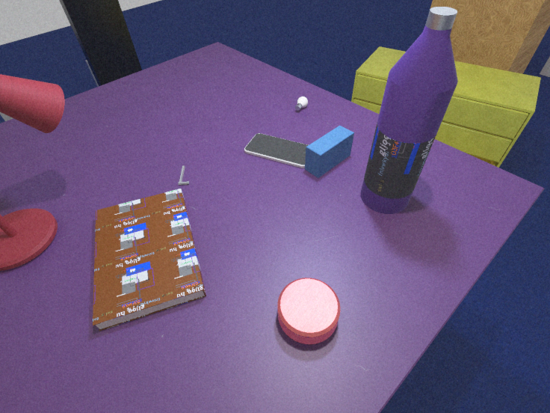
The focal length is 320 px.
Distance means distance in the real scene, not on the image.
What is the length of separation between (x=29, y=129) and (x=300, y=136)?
675 millimetres

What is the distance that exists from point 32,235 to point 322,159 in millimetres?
532

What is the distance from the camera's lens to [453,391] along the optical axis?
1.145 m

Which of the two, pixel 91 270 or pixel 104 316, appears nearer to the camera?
pixel 104 316

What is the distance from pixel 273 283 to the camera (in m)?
0.493

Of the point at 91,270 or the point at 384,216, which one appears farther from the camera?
the point at 384,216

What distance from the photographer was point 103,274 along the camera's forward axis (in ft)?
1.607

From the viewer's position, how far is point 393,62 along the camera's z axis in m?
1.535

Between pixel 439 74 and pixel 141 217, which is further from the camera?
pixel 141 217

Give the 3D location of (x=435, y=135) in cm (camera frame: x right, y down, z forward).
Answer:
(23.4, -10.4, 47.2)

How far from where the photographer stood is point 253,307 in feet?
1.538

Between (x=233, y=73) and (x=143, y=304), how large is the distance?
747 millimetres

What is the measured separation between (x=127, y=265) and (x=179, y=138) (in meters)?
0.361

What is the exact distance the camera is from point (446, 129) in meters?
1.428

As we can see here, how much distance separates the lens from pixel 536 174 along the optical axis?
6.162ft

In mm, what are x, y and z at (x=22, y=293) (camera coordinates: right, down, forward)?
(-393, 135, 495)

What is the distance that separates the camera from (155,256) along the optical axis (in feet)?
1.670

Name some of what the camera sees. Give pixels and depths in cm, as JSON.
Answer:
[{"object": "phone", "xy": [277, 150], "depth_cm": 70.2}, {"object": "bottle", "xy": [411, 115], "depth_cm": 43.6}, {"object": "block", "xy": [328, 151], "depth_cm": 61.8}, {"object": "book", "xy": [143, 259], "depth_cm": 50.5}]
